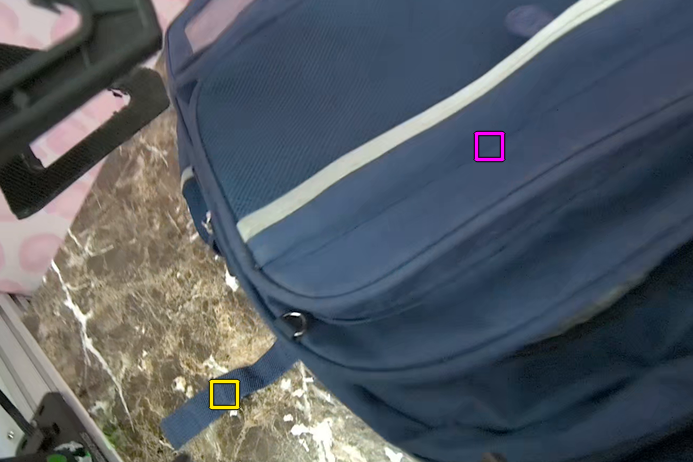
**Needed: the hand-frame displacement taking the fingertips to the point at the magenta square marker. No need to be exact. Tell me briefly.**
It needs 6 centimeters to the right, 6 centimeters up and 7 centimeters forward.

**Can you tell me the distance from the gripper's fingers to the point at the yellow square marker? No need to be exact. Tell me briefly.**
About 22 centimeters straight-line.

